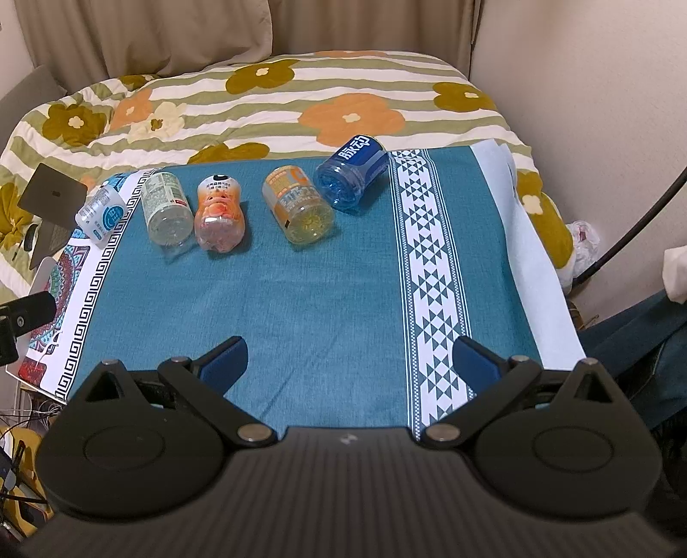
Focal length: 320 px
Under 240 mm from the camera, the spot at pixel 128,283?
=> no
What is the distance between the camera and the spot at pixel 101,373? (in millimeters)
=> 68
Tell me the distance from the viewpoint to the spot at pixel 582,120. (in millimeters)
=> 617
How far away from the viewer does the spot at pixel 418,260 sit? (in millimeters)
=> 349
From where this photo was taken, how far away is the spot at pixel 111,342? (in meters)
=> 0.295
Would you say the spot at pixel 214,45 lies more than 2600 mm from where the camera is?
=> no
